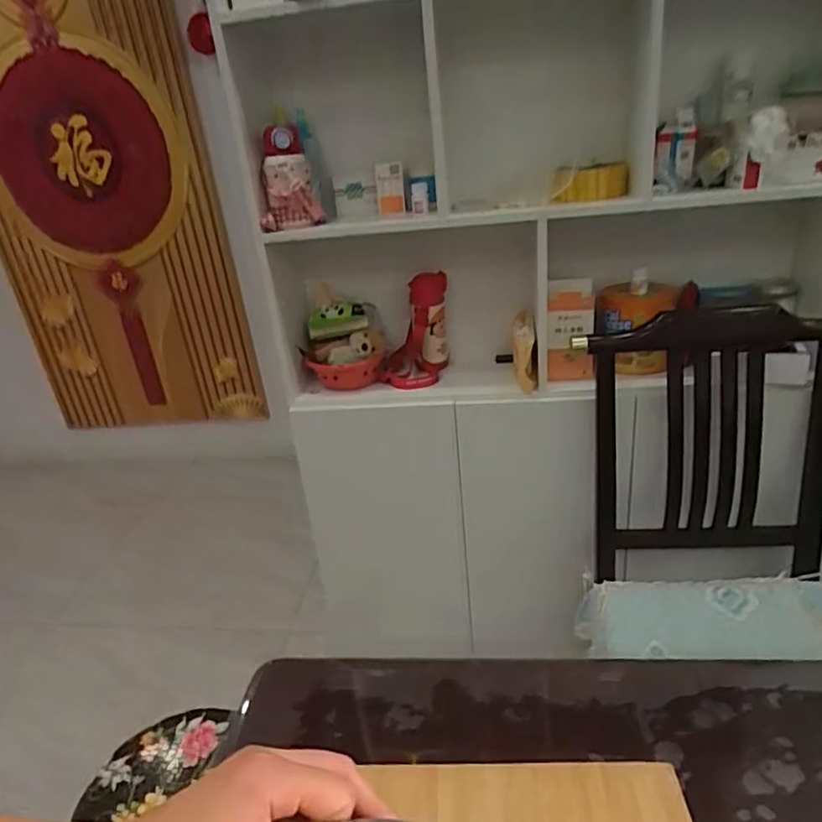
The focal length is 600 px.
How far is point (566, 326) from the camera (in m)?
1.22
